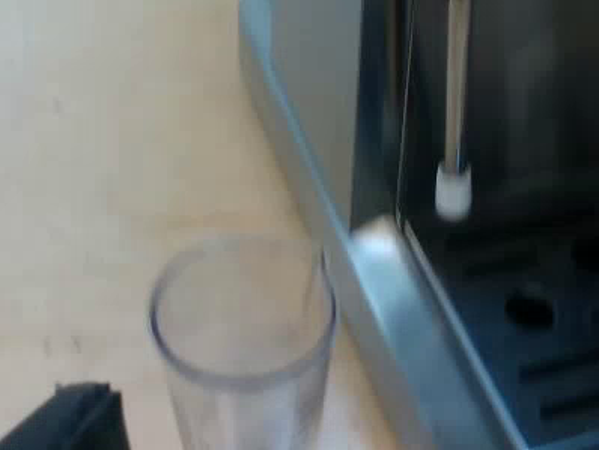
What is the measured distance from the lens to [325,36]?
338 millimetres

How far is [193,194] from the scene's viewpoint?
44.2cm

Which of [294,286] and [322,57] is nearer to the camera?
[294,286]

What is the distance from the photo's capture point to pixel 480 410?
0.979 ft

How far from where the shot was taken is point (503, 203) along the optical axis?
36.1 cm

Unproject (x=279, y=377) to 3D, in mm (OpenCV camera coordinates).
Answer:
(-5, 40, 237)

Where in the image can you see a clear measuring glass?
[244, 396]

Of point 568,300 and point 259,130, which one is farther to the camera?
point 259,130

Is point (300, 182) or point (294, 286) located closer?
point (294, 286)

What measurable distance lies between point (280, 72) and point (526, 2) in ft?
0.466

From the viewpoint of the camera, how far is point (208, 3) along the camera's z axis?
552mm

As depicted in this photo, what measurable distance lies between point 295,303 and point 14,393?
0.147 m

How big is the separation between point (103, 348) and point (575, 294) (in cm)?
19.0

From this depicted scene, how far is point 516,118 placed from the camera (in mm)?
337

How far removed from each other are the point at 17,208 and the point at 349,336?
169 millimetres

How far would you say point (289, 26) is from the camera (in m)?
0.386

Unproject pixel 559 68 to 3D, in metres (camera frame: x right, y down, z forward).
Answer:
(0.093, -0.056, 0.326)

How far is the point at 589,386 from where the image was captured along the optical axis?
0.994 feet
